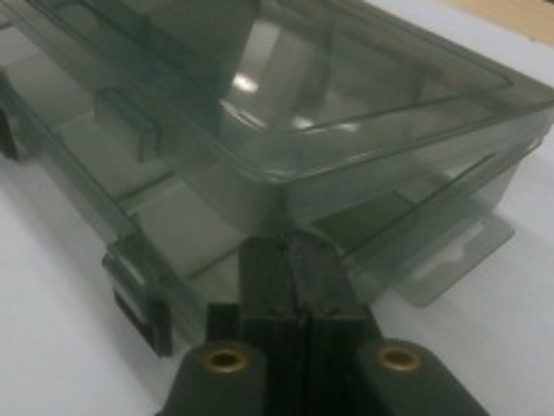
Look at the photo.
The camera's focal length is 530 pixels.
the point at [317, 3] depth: 22.5 centimeters
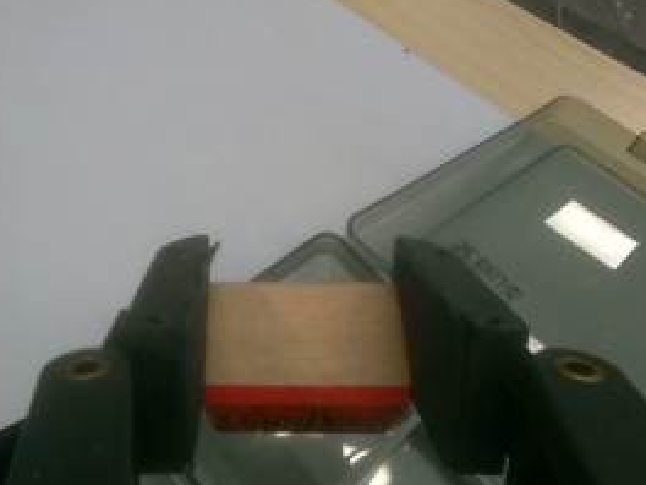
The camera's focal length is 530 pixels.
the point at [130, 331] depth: 6.8 centimeters
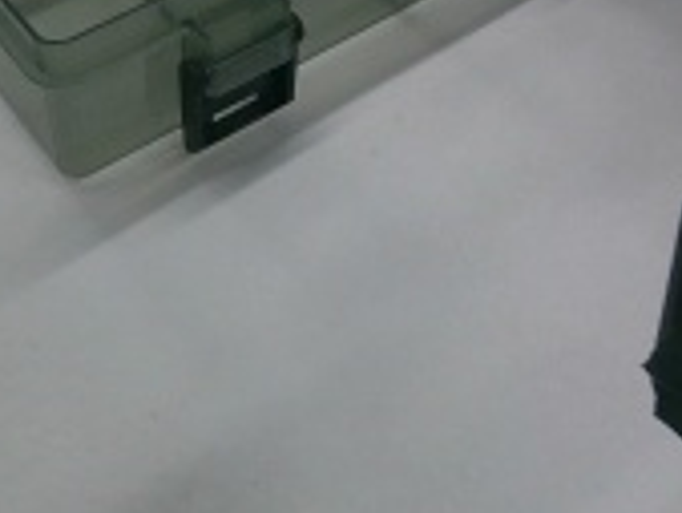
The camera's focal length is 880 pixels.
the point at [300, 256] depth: 17.8 centimeters
